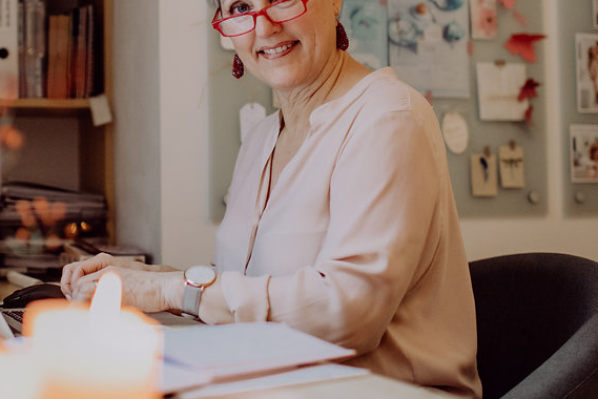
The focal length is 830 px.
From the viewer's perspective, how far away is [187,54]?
1965 millimetres

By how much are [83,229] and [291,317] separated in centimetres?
125

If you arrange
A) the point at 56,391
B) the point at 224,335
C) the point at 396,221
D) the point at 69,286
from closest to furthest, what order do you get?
the point at 56,391, the point at 224,335, the point at 396,221, the point at 69,286

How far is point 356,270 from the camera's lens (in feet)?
3.74

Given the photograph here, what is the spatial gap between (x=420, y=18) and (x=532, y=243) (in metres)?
0.67

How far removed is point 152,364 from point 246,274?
3.36ft

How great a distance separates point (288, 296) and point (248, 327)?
18 cm

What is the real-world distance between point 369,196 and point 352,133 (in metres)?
0.13

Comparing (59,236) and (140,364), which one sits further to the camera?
(59,236)

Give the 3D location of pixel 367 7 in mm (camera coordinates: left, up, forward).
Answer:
(-173, 488, 2118)

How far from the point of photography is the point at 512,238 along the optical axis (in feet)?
7.53

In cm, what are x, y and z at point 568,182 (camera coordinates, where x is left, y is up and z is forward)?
(-72, 5, 235)

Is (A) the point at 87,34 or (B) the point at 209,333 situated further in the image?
(A) the point at 87,34

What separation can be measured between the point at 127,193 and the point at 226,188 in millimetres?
334

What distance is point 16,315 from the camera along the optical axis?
53.0 inches

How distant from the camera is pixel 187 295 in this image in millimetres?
1198

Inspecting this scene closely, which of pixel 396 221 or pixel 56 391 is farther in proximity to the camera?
pixel 396 221

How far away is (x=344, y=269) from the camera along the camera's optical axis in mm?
1144

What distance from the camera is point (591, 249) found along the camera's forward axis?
2384mm

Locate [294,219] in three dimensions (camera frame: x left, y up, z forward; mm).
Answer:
(8, -33, 1366)

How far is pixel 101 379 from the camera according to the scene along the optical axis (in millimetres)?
437

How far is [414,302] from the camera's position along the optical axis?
1.27m

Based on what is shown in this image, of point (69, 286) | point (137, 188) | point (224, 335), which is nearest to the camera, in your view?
point (224, 335)
